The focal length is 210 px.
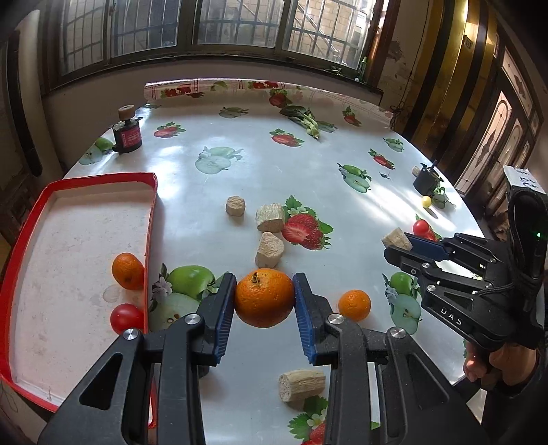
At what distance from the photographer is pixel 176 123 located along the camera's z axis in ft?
1.462

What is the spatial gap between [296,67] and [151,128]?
3.644ft

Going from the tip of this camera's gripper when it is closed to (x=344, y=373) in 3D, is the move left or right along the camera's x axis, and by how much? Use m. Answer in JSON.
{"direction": "right", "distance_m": 0.025}

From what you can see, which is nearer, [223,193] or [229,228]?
[229,228]

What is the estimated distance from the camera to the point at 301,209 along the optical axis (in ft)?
0.987

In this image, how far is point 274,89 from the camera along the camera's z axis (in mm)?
570

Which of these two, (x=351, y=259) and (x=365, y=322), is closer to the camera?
(x=365, y=322)

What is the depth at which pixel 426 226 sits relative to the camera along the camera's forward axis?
288mm

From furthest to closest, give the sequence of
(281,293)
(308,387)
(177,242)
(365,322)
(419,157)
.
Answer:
(419,157) → (177,242) → (365,322) → (308,387) → (281,293)

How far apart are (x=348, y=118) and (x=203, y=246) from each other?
0.685 meters

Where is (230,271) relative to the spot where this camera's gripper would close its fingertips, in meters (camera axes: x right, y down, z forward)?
(-0.035, 0.015, 0.089)

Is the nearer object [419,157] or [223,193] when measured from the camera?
[223,193]

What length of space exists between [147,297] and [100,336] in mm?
69

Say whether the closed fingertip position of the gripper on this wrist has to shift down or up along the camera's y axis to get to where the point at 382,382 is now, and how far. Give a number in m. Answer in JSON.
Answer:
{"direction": "down", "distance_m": 0.024}

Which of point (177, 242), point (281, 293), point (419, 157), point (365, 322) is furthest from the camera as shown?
point (419, 157)

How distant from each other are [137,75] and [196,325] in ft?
5.360

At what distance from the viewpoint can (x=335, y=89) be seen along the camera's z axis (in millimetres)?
1167

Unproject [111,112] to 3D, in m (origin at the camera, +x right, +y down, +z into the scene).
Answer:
(-1.162, -0.862, 1.134)

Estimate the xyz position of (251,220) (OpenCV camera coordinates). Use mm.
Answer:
(-16, -5, 272)

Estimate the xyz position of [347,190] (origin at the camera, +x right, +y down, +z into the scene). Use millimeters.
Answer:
(149, -61, 352)

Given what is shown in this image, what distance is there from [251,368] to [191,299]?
88mm

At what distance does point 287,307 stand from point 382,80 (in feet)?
5.440

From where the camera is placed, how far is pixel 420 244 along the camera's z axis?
6.71 inches

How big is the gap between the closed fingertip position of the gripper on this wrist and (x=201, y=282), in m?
0.102

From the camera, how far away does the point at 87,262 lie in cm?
17.9

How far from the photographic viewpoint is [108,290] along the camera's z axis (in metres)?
0.168

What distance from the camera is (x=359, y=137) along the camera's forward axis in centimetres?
55.6
